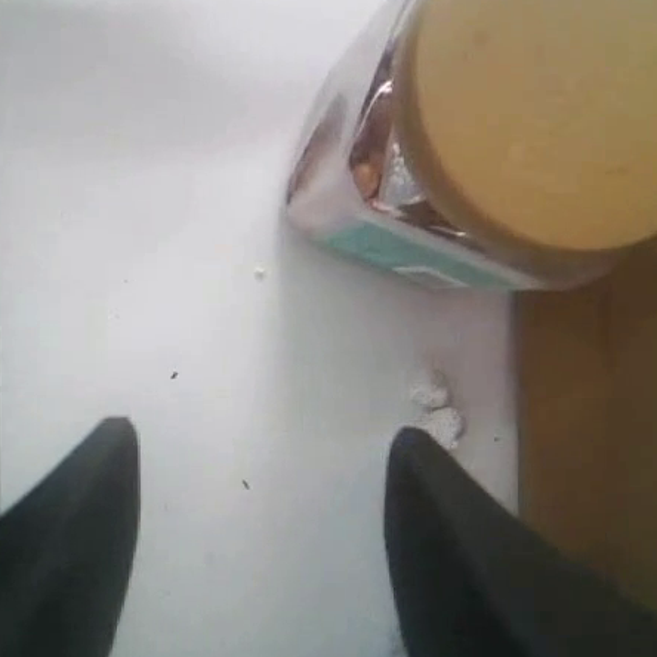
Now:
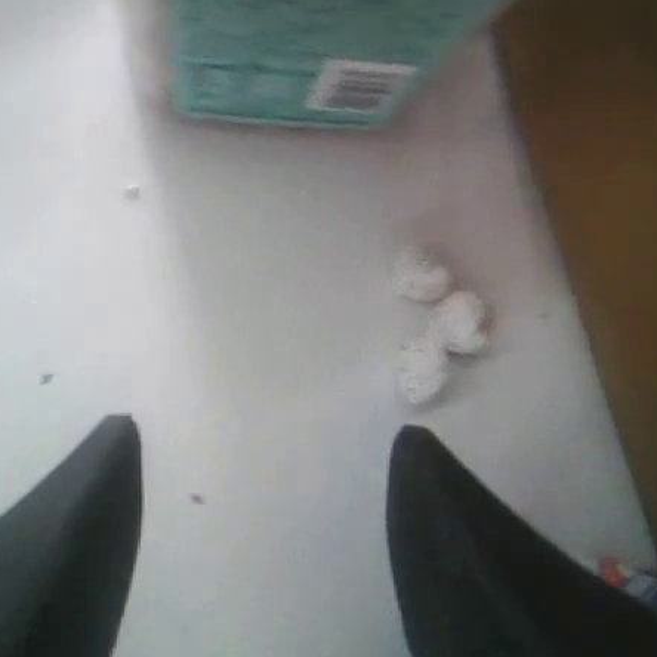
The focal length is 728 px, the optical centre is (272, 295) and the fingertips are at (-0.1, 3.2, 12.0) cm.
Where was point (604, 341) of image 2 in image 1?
[529, 467]
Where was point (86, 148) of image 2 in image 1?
[238, 237]
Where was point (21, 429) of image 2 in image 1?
[148, 403]
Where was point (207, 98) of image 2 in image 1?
[338, 245]
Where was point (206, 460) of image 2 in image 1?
[259, 460]
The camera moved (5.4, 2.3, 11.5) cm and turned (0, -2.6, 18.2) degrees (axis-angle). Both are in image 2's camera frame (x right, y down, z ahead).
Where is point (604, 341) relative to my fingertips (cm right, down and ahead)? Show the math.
Match in image 1: (529, 467)
Lens distortion: small
Corrected for the turn = (529, 467) rotated by (0, 2.6, -18.2) degrees = (608, 374)
Disparity in y = 374 − 341 = 33 px
Pixels from centre = 374 − 295 = 79 px
Depth = (focal length × move down − pixels from centre × move ahead) / disparity = (728 × 2.3 − 79 × 11.5) / 33 = (1674.4 − 908.5) / 33 = 765.9 / 33 = 23.2 cm
Right of the camera = (x − centre x) × depth / focal length = (604 − 272) × 23.2 / 728 = 10.6 cm
Down from the camera = (y − centre y) × depth / focal length = (341 − 295) × 23.2 / 728 = 1.5 cm
Offset = (right, down, depth) − fingertips = (10.6, 1.5, 23.2) − (-0.1, 3.2, 12.0) = (10.7, -1.7, 11.2) cm
If I closed now, would that point be between the fingertips? no
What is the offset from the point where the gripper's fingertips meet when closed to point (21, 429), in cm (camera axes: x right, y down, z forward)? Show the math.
Match in image 1: (148, 403)
Lens distortion: small
Corrected for the turn = (148, 403) rotated by (0, 2.6, -18.2) degrees = (221, 430)
Disparity in x = 221 − 21 = 200 px
Pixels from centre = 221 − 272 = -51 px
Depth = (focal length × move right − pixels from centre × move ahead) / disparity = (728 × 5.4 − (-51) × 11.5) / 200 = (3931.2 − (-586.5)) / 200 = 4517.7 / 200 = 22.6 cm
Right of the camera = (x − centre x) × depth / focal length = (21 − 272) × 22.6 / 728 = -7.8 cm
Down from the camera = (y − centre y) × depth / focal length = (429 − 295) × 22.6 / 728 = 4.2 cm
Offset = (right, down, depth) − fingertips = (-7.8, 4.2, 22.6) − (-0.1, 3.2, 12.0) = (-7.7, 1.0, 10.6) cm
If I closed now, would that point be between the fingertips? no
